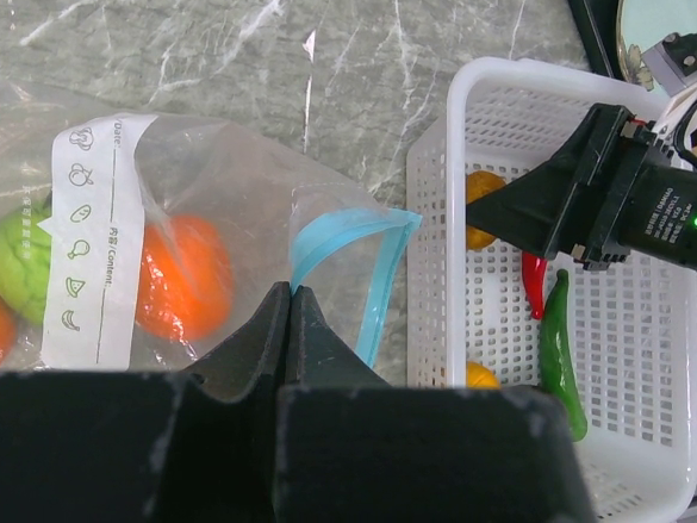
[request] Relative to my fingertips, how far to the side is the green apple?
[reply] left 14.3 cm
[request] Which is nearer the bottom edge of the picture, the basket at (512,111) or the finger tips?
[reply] the finger tips
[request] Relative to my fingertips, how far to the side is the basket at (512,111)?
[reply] right 15.7 cm
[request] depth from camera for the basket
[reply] 36.0 cm
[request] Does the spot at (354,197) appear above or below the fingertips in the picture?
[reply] above
